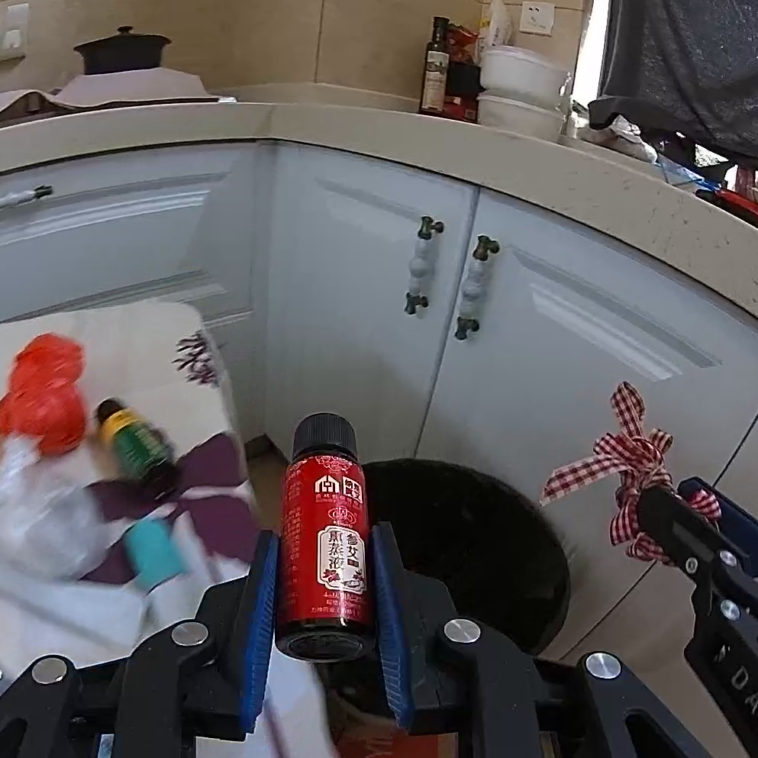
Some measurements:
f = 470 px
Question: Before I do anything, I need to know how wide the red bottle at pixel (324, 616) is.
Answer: roughly 21 millimetres

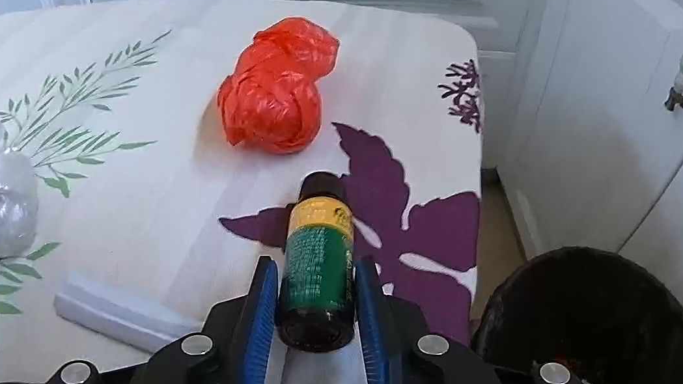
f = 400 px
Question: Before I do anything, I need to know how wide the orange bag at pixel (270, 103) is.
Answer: roughly 41 millimetres

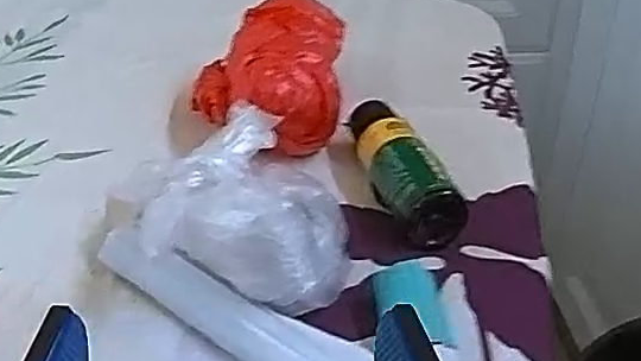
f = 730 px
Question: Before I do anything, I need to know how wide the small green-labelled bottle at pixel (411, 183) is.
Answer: roughly 24 millimetres

